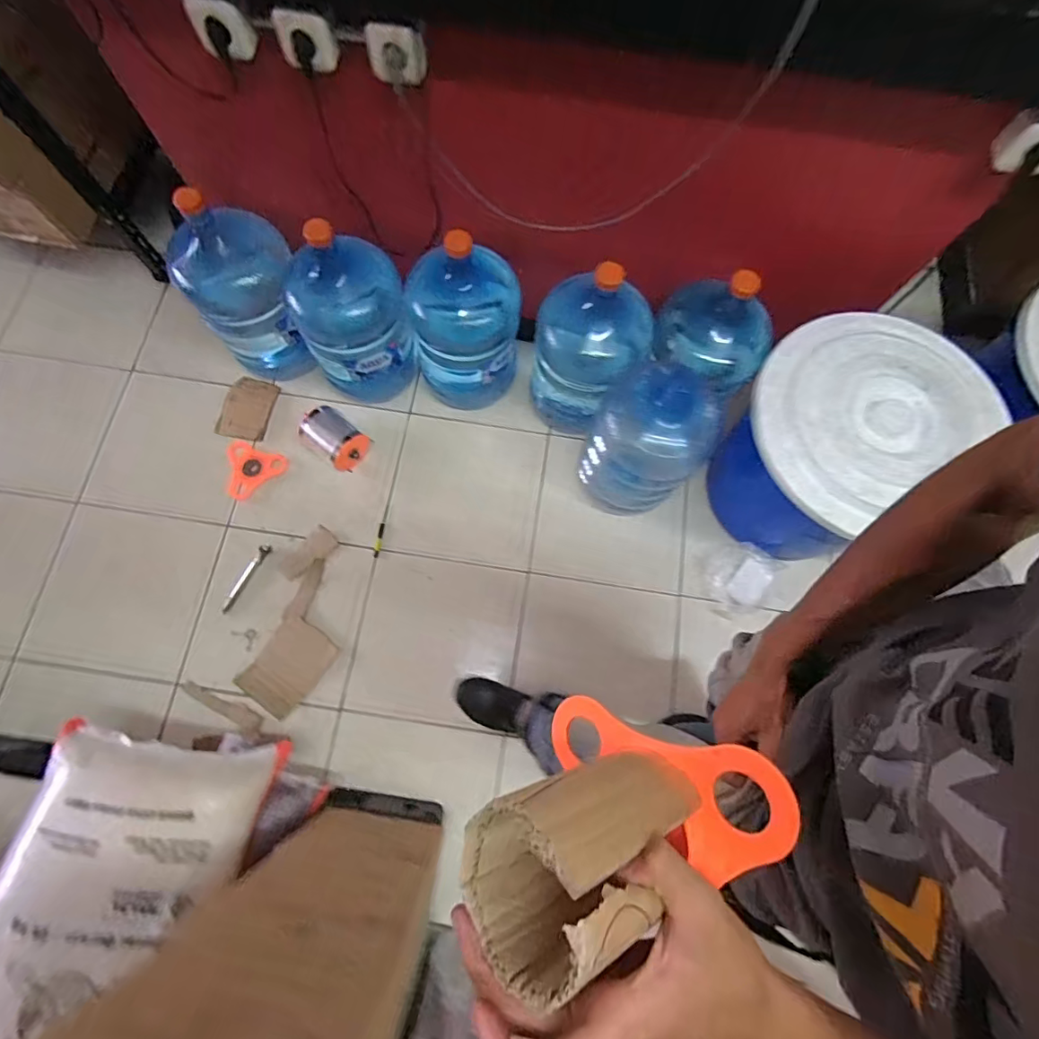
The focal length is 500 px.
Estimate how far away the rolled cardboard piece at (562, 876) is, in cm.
27.2
